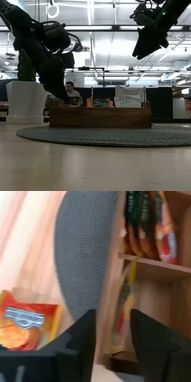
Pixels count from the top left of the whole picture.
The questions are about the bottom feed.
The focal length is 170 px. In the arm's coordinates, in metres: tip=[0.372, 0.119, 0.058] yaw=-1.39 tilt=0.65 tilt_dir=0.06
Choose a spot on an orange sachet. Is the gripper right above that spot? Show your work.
Orange sachet: pixel (123, 304)
Spot straight below the gripper: (111, 319)
Offset right in the picture ≈ 0.009 m
Offset up in the picture ≈ 0.011 m
Picture right, in the arm's axes = (cos(yaw), sin(yaw)) = (cos(-1.39), sin(-1.39)) = (0.180, -0.984)
Picture up, in the arm's axes = (-sin(yaw), cos(yaw)) = (0.984, 0.180)
Move = offset right × picture right + offset up × picture up = 0.009 × (0.180, -0.984) + 0.011 × (0.984, 0.180) = (0.012, -0.007) m
New position = tip + move = (0.372, 0.119) + (0.012, -0.007) = (0.384, 0.112) m
Length of the move = √(0.012² + (-0.007)²) = 0.014 m
Lined up (within 0.02 m)? 0.014 < 0.02, so yes
